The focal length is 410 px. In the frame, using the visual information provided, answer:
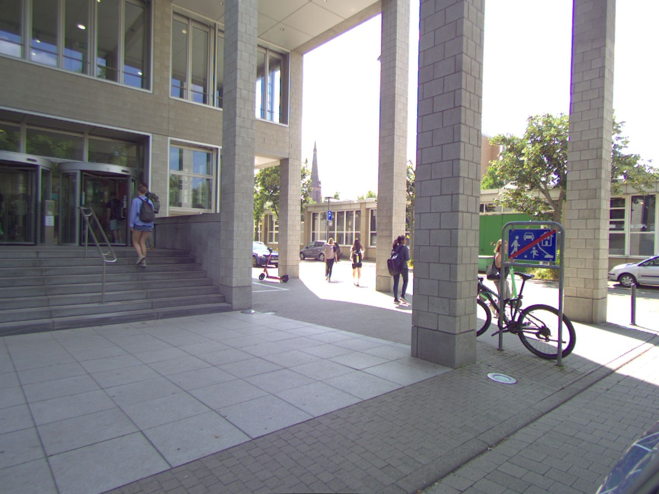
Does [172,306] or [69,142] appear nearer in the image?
[172,306]

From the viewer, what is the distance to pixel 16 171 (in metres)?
12.1

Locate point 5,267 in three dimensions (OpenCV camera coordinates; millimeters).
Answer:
(-6208, 384, 7676)

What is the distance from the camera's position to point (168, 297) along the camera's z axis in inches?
335

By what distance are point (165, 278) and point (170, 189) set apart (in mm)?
7545

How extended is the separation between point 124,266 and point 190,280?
1.43 metres

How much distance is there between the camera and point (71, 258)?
27.7 ft

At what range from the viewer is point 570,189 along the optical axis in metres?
8.87

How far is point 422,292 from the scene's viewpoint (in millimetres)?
5222

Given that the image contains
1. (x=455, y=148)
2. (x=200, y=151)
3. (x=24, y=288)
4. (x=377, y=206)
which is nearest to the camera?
(x=455, y=148)

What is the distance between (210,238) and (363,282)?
7544mm

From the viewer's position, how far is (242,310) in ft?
29.6

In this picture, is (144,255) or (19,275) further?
(144,255)

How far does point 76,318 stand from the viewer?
6.95 metres

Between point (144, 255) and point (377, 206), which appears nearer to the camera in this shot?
point (144, 255)

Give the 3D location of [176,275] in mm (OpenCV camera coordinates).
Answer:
(-3529, 628, 9316)

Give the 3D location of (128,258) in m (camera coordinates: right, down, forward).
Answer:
(-4.60, 0.25, 9.22)

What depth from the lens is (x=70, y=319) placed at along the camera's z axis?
6.84 m

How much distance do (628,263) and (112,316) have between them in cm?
1996

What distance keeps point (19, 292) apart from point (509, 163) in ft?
67.3

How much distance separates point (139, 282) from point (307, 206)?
31.5 m

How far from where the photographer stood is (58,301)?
23.7ft

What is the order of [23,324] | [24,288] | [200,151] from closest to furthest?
[23,324] → [24,288] → [200,151]
